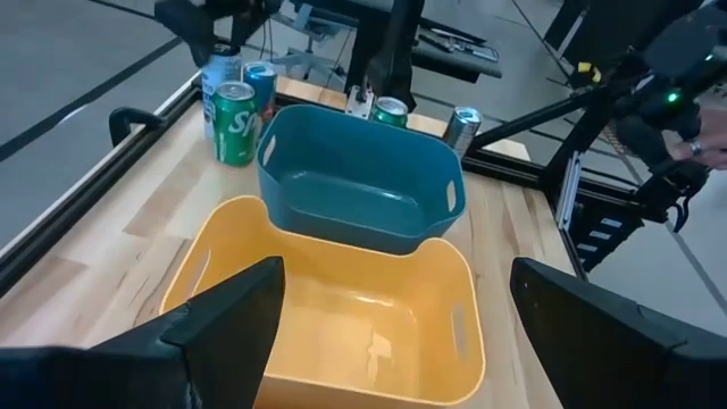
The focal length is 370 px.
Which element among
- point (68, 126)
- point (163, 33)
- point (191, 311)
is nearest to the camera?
point (191, 311)

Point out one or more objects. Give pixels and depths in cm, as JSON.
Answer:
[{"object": "orange bin", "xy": [329, 312], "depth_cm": 44.4}]

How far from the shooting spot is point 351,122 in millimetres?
560

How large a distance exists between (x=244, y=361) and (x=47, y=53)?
2.861 metres

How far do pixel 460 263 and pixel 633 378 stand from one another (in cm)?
33.9

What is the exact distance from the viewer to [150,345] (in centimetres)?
5.8

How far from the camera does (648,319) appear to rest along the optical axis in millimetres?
68

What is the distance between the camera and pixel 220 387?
2.72 inches

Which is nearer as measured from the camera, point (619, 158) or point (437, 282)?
point (437, 282)

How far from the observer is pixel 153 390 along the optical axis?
0.051 metres

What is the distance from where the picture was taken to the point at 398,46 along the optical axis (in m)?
0.611

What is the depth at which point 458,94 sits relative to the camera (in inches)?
113.47

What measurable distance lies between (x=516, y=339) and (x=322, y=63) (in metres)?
2.466

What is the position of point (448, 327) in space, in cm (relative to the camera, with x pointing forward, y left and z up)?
(39.3, -8.7, -12.8)

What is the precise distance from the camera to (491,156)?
777 millimetres

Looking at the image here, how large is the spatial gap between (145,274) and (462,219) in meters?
0.476

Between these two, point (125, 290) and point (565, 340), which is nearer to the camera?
point (565, 340)

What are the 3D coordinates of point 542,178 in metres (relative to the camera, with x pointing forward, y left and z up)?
(0.765, -0.366, 0.060)
